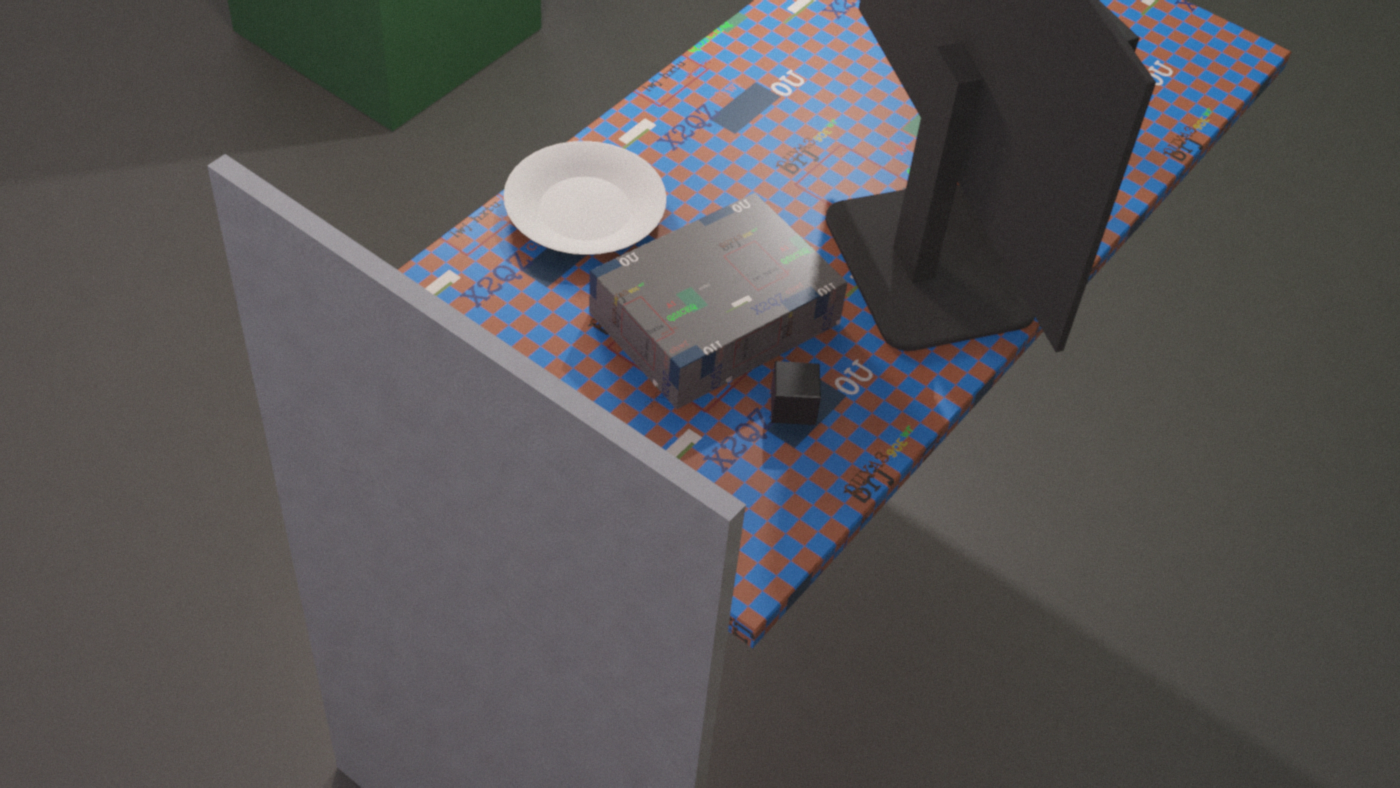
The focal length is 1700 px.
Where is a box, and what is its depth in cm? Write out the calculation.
Pixel: (716, 299)
Edge pixels: (621, 346), (810, 246)
Size in the image = sqrt((810 - 621)^2 + (346 - 246)^2) = 214 px
Actual size: about 22.0 cm
Distance from the camera = focal length * actual size / size in the image = 1700 * 22.0 / 214 = 174.8 cm
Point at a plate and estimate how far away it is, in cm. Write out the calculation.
Pixel: (585, 197)
Edge pixels: (504, 197), (665, 197)
Size in the image = 665 - 504 = 161 px
Actual size: about 17.3 cm
Distance from the camera = focal length * actual size / size in the image = 1700 * 17.3 / 161 = 182.7 cm
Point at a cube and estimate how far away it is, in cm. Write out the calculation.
Pixel: (795, 393)
Edge pixels: (794, 423), (797, 362)
Size in the image = sqrt((797 - 794)^2 + (423 - 362)^2) = 61 px
Actual size: about 6.0 cm
Distance from the camera = focal length * actual size / size in the image = 1700 * 6.0 / 61 = 167.2 cm
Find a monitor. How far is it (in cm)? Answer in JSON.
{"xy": [1016, 157], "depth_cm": 155.1}
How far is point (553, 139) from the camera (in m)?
3.139
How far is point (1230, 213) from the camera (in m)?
3.126
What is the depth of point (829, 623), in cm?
250.6
